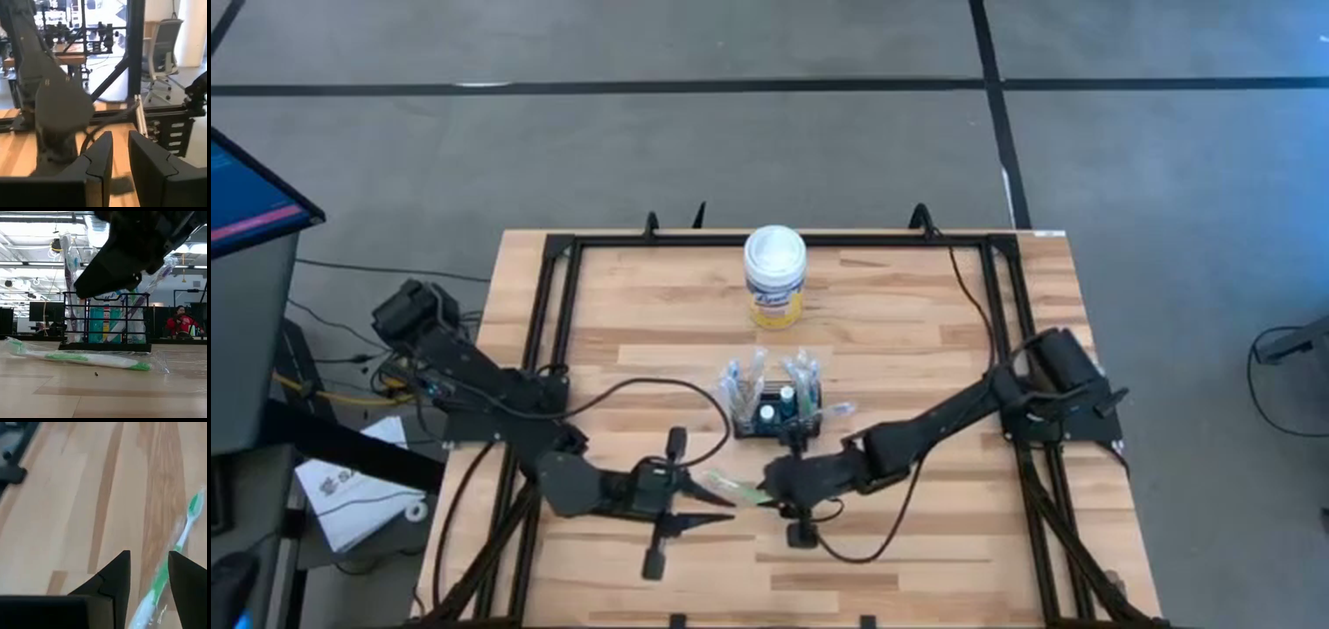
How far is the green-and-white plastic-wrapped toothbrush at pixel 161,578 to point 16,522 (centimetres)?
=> 17.7 cm.
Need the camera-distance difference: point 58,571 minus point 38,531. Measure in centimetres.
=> -2.9 cm.
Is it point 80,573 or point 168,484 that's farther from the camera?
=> Point 168,484.
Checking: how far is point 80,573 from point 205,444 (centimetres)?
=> 23.1 cm.
